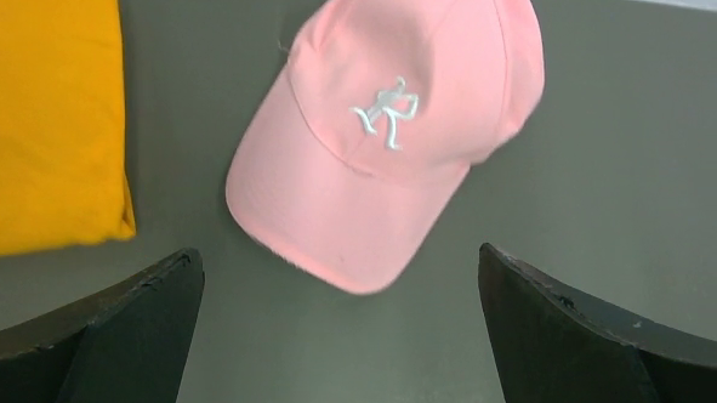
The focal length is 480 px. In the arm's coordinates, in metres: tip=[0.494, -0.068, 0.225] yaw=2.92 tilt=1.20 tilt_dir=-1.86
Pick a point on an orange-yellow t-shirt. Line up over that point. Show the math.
Orange-yellow t-shirt: pixel (33, 179)
Going straight down, the gripper lands at: (291, 313)
Gap right in the picture ≈ -0.164 m
Gap up in the picture ≈ 0.072 m
Picture right, in the arm's axes = (cos(yaw), sin(yaw)) = (cos(2.92), sin(2.92)) = (-0.976, 0.220)
Picture up, in the arm's axes = (-sin(yaw), cos(yaw)) = (-0.220, -0.976)
Move = gap right · picture right + gap up · picture up = -0.164 · (-0.976, 0.220) + 0.072 · (-0.220, -0.976) = (0.144, -0.106) m
New position = tip + move = (0.494, -0.068) + (0.144, -0.106) = (0.638, -0.174) m
Length of the move = √(0.144² + (-0.106)²) = 0.179 m
Lined up already (within 0.02 m)? 0.179 ≥ 0.02, so no
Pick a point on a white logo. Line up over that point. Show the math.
White logo: pixel (386, 96)
Going straight down, the gripper lands at: (291, 313)
Gap right in the picture ≈ 0.049 m
Gap up in the picture ≈ 0.128 m
Picture right, in the arm's axes = (cos(yaw), sin(yaw)) = (cos(2.92), sin(2.92)) = (-0.976, 0.220)
Picture up, in the arm's axes = (-sin(yaw), cos(yaw)) = (-0.220, -0.976)
Move = gap right · picture right + gap up · picture up = 0.049 · (-0.976, 0.220) + 0.128 · (-0.220, -0.976) = (-0.076, -0.114) m
New position = tip + move = (0.494, -0.068) + (-0.076, -0.114) = (0.418, -0.182) m
Length of the move = √((-0.076)² + (-0.114)²) = 0.137 m
Lined up already (within 0.02 m)? 0.137 ≥ 0.02, so no
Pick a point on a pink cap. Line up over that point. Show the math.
Pink cap: pixel (414, 74)
Going straight down, the gripper lands at: (291, 313)
Gap right in the picture ≈ 0.063 m
Gap up in the picture ≈ 0.134 m
Picture right, in the arm's axes = (cos(yaw), sin(yaw)) = (cos(2.92), sin(2.92)) = (-0.976, 0.220)
Picture up, in the arm's axes = (-sin(yaw), cos(yaw)) = (-0.220, -0.976)
Move = gap right · picture right + gap up · picture up = 0.063 · (-0.976, 0.220) + 0.134 · (-0.220, -0.976) = (-0.091, -0.117) m
New position = tip + move = (0.494, -0.068) + (-0.091, -0.117) = (0.403, -0.185) m
Length of the move = √((-0.091)² + (-0.117)²) = 0.148 m
Lined up already (within 0.02 m)? 0.148 ≥ 0.02, so no
